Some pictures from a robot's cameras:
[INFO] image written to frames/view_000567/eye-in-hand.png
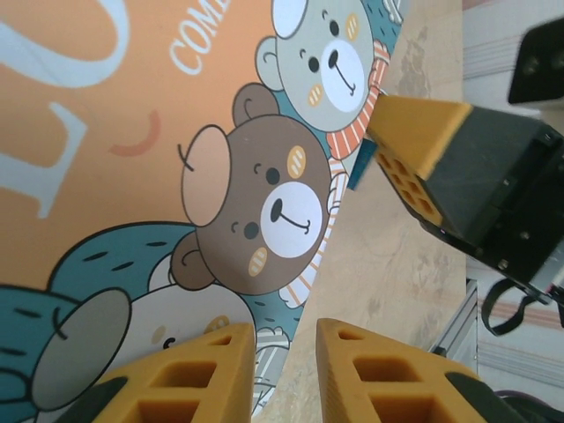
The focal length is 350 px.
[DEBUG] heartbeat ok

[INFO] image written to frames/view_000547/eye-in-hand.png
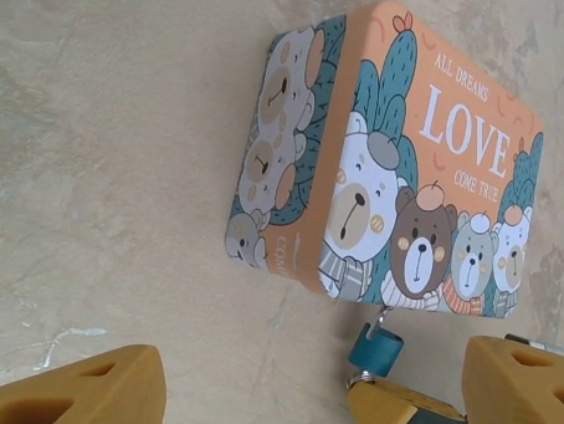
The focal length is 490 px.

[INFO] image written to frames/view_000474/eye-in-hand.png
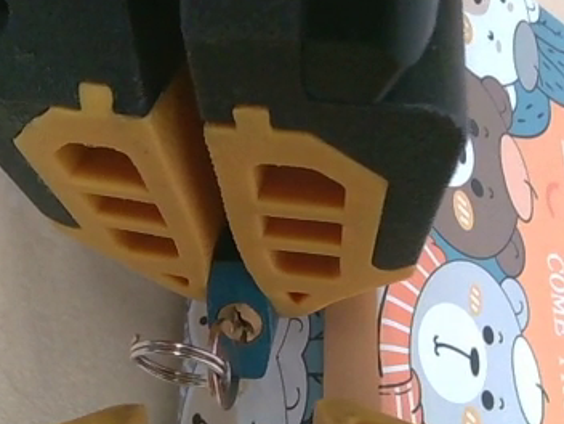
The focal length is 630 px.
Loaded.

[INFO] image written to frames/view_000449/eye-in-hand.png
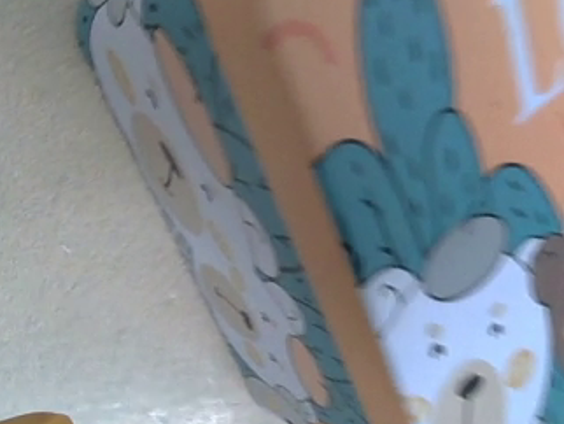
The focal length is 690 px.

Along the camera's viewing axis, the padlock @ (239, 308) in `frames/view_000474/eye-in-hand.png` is 4.1 inches out.
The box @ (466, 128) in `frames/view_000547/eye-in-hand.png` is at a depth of 9.6 inches.
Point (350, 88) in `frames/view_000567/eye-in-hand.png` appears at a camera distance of 4.5 inches.
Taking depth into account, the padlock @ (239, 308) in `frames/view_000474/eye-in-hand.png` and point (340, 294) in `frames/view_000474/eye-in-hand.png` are 0.7 inches apart.
